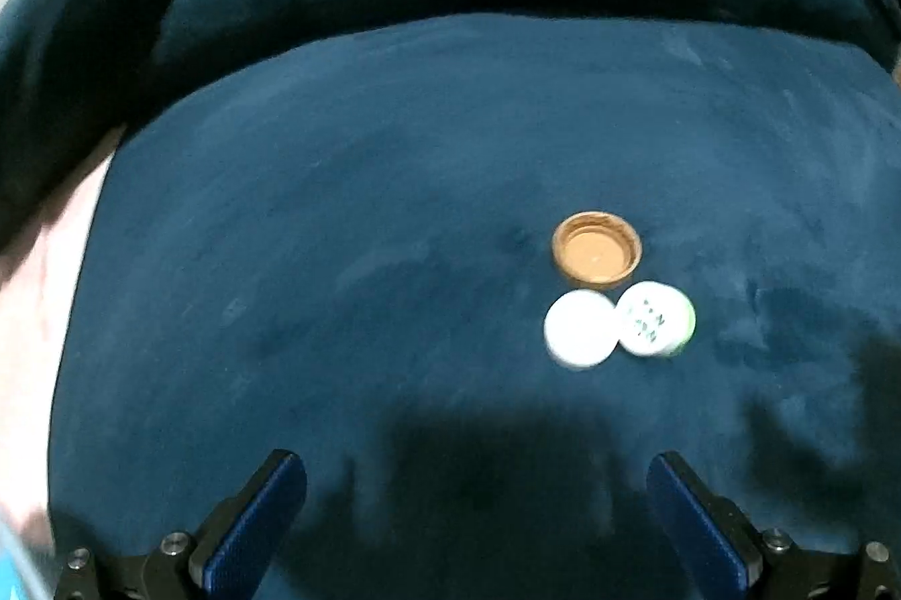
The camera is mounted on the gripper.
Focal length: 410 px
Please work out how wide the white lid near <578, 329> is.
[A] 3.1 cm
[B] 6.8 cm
[A]
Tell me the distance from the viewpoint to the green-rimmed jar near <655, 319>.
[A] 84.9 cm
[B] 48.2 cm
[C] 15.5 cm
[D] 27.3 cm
[C]
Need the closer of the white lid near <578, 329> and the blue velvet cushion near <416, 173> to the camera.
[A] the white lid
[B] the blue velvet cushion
[A]
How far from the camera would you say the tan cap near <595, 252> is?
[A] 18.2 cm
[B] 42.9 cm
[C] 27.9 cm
[A]
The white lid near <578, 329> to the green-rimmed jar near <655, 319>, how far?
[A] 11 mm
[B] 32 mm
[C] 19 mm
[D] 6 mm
[B]
